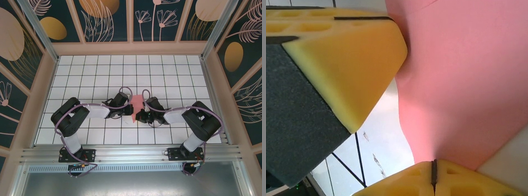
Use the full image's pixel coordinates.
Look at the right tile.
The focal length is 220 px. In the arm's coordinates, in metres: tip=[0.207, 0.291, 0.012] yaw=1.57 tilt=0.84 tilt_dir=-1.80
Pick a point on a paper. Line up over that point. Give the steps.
Paper: pixel (502, 67)
Going straight down, the gripper lands at: (440, 169)
Gap right in the image ≈ 0.027 m
Gap up in the image ≈ 0.048 m
Image right, in the arm's axes = (cos(yaw), sin(yaw)) = (cos(1.57), sin(1.57)) = (0.001, 1.000)
Image up, in the arm's axes = (-sin(yaw), cos(yaw)) = (-1.000, 0.001)
Move = gap right × image right + gap up × image up = 0.027 × (0.001, 1.000) + 0.048 × (-1.000, 0.001) = (-0.048, 0.027) m
New position = tip + move = (0.207, 0.291) + (-0.048, 0.027) = (0.159, 0.318) m
Distance to move = √((-0.048)² + 0.027²) = 0.055 m
Already lined up (within 0.02 m)? 0.055 ≥ 0.02, so no
